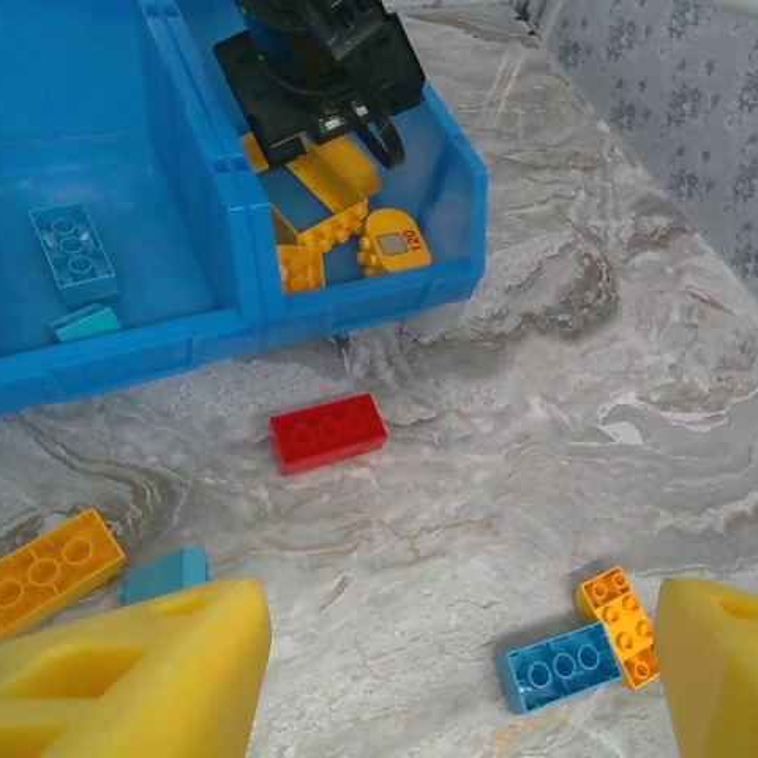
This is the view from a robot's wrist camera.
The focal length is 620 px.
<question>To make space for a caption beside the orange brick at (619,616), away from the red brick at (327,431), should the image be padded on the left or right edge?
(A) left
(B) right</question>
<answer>B</answer>
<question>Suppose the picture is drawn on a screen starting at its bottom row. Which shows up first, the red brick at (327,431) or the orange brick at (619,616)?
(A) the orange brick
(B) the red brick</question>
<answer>A</answer>
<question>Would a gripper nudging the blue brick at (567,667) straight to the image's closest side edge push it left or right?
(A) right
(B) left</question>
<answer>A</answer>
